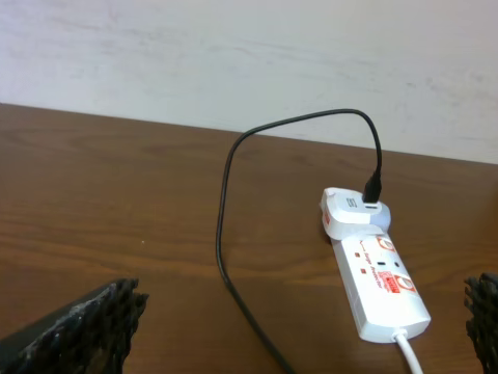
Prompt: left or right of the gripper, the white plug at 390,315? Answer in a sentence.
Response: With respect to the fingers, the white plug at 390,315 is located on the right.

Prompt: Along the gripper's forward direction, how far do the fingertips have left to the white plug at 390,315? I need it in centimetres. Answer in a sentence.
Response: Along where the gripper points, the separation between its tips and the white plug at 390,315 is 13.0 cm.

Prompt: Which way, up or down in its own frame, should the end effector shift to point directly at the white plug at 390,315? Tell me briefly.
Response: Move the gripper down.

